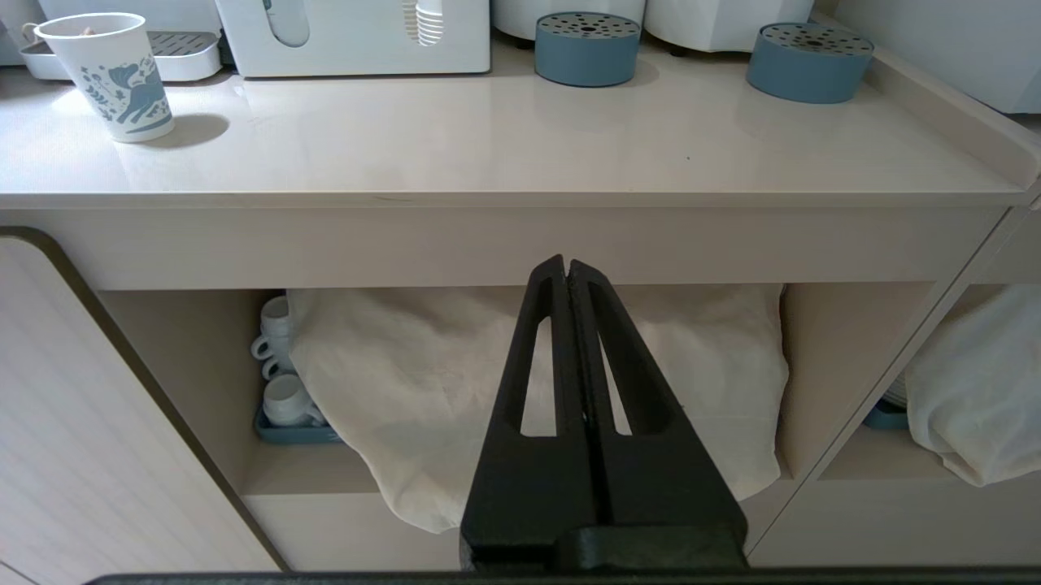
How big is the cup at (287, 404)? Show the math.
Physical span ≈ 8.0 cm
Opposite edges: (272, 380), (301, 426)
Apparent span = √((301 - 272)² + (426 - 380)²) = 54 px
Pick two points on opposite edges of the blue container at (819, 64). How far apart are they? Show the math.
Physical span ≈ 11.4 cm
Opposite edges: (753, 51), (863, 74)
Apparent span = √((863 - 753)² + (74 - 51)²) = 112 px
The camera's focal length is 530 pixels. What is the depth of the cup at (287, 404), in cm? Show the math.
Depth = focal length · physical span / apparent span = 530 · 8.0 / 54 = 78.5 cm
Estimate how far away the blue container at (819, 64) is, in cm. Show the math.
Depth = focal length · physical span / apparent span = 530 · 11.4 / 112 = 53.9 cm
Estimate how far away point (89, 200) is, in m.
0.410
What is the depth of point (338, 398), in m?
0.733
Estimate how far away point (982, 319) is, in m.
0.690
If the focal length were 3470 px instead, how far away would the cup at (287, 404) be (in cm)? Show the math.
Depth = focal length · physical span / apparent span = 3470 · 8.0 / 54 = 514.1 cm
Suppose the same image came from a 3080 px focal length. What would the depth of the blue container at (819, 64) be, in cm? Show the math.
Depth = focal length · physical span / apparent span = 3080 · 11.4 / 112 = 313.5 cm
